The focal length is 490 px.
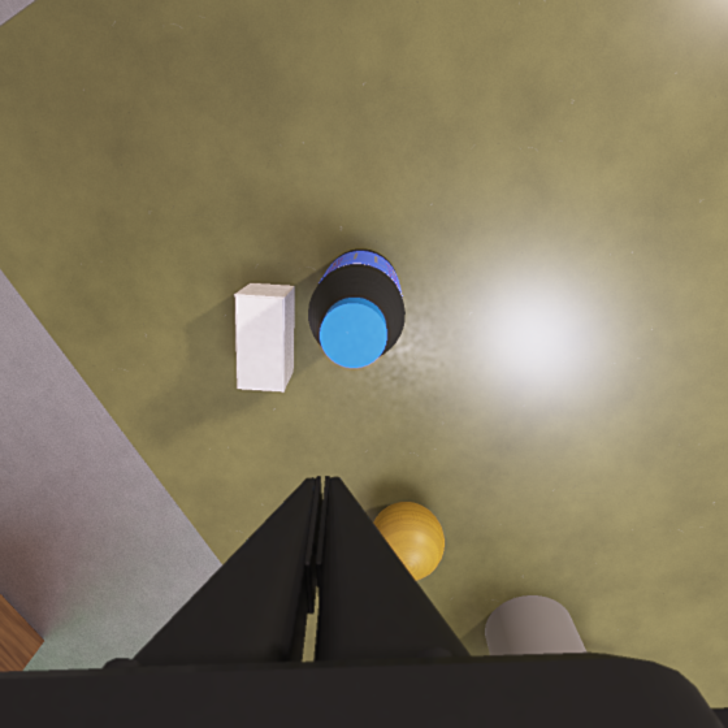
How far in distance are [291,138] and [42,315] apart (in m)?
0.217

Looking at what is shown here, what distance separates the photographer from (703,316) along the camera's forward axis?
1.118ft

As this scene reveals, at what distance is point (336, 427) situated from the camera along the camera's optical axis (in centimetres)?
37.5

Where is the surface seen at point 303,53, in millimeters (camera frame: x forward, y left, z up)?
(295, 36, 186)

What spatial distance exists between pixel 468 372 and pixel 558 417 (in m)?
0.078

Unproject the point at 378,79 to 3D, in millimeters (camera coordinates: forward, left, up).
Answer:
(298, -9, 172)

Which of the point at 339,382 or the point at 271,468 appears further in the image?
the point at 271,468

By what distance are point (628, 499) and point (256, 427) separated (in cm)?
29.8

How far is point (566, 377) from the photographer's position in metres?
0.358

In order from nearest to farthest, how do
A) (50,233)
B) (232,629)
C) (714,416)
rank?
(232,629)
(50,233)
(714,416)

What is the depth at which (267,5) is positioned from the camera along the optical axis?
0.287 m

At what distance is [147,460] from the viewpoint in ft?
1.275

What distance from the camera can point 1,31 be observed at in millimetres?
295

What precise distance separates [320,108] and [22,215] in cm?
21.1

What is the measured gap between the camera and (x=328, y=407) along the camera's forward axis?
370 mm

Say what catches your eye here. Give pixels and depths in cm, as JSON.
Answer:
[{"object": "ball", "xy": [412, 536], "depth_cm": 34.8}, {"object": "block", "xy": [264, 336], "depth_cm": 30.9}, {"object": "bottle", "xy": [356, 313], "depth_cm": 21.7}]

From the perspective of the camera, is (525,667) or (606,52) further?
(606,52)

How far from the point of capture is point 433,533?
1.163ft
